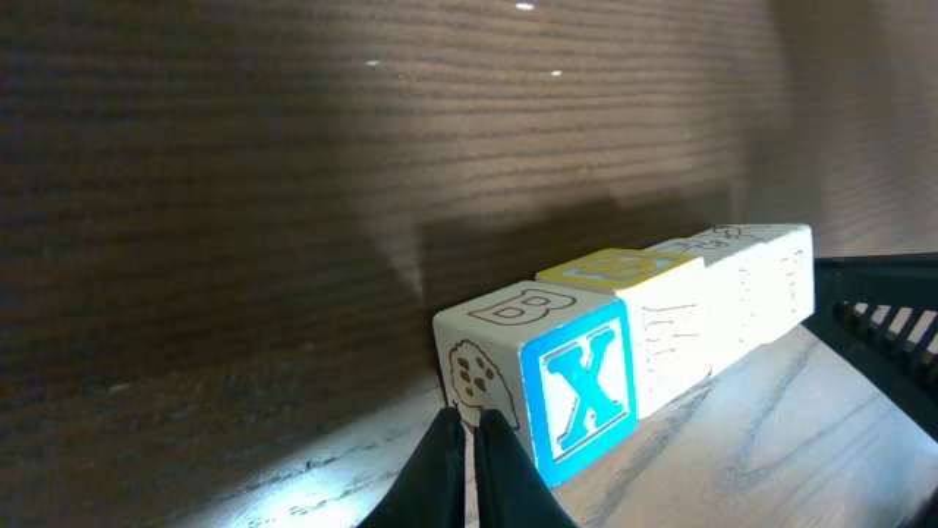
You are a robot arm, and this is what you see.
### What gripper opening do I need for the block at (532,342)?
The block at (532,342): about 1.6 in.

